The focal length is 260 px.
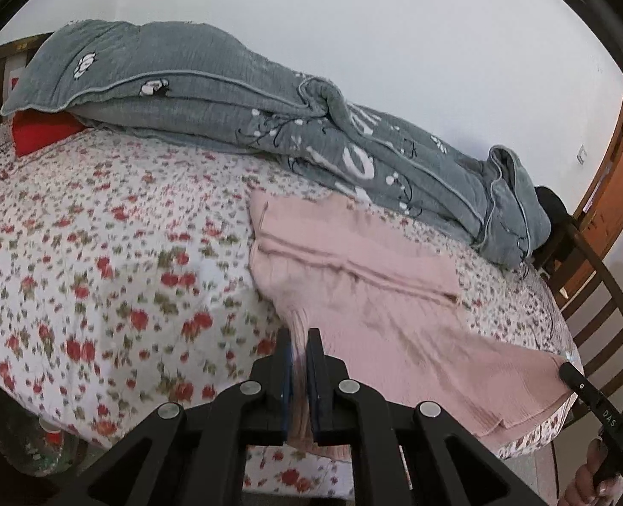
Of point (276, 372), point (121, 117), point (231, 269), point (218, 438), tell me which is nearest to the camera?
point (218, 438)

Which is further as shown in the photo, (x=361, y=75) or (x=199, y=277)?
(x=361, y=75)

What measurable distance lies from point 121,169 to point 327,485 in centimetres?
59.0

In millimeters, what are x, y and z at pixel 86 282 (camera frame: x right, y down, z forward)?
(-249, 29, 212)

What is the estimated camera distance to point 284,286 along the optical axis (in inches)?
12.19

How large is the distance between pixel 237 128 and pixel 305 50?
463 mm

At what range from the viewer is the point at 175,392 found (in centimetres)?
19.4

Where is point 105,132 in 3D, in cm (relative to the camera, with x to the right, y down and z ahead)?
(-55.0, -34.4, 49.5)

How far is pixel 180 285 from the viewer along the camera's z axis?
264mm

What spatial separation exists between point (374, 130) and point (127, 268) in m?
0.68

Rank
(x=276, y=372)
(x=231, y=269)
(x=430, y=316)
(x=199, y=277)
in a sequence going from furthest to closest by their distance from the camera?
(x=430, y=316), (x=231, y=269), (x=199, y=277), (x=276, y=372)

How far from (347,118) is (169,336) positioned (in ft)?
1.97

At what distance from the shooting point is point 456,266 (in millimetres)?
570

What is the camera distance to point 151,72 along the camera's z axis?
1.265 feet

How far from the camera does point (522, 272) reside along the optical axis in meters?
0.77

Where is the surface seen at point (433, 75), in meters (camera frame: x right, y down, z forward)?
(0.454, -0.654, 0.721)

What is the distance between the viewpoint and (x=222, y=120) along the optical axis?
20.05 inches

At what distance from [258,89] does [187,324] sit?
1.714 ft

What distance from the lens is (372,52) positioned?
693 mm

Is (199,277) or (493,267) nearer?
(199,277)

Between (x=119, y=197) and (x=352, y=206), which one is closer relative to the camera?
(x=119, y=197)

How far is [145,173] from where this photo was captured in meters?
0.41

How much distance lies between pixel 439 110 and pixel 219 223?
0.91 m
